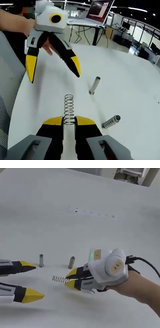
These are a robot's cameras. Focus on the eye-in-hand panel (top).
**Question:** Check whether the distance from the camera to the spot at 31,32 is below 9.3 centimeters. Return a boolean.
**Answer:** false

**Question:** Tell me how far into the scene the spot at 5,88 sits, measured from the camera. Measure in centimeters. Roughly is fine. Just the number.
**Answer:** 16

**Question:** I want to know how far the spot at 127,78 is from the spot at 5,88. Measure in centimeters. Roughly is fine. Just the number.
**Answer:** 46

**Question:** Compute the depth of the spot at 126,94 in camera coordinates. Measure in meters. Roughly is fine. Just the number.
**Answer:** 0.26

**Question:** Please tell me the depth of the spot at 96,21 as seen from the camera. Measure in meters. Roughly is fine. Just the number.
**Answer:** 0.51

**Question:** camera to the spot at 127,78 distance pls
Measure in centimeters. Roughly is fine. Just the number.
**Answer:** 33

